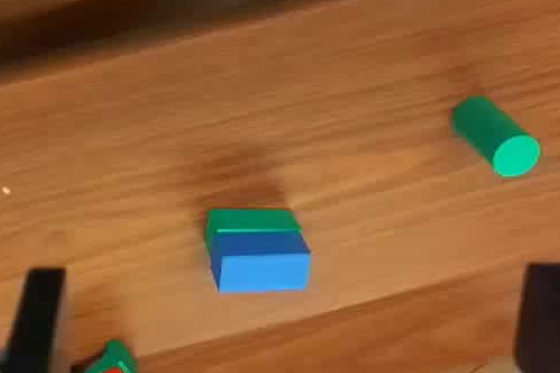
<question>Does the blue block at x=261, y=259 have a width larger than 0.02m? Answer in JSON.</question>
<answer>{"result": true}</answer>
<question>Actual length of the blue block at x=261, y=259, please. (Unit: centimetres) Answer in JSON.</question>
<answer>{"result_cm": 6.6}</answer>
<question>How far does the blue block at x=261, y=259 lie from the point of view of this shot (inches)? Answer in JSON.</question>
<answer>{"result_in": 21.9}</answer>
